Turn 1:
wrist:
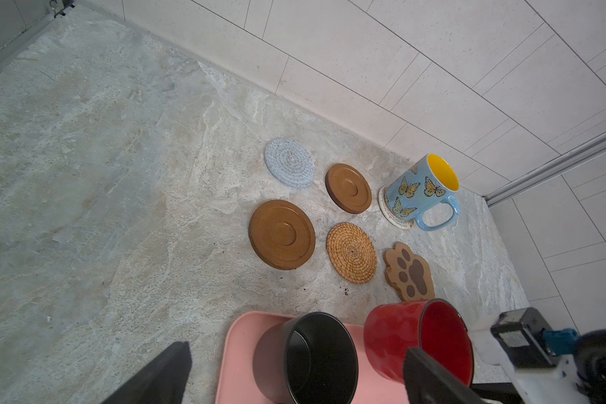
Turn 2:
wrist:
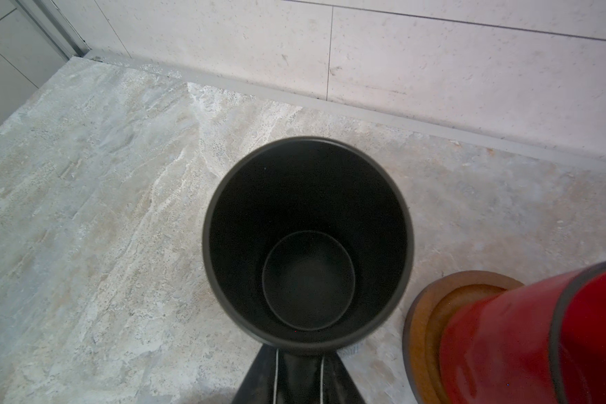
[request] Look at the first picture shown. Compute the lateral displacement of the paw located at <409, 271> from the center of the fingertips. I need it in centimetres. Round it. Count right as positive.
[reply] 22
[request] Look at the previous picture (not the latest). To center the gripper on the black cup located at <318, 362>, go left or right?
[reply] right
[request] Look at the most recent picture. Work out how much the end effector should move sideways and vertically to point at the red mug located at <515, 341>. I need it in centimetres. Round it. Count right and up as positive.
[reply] (9, 1)
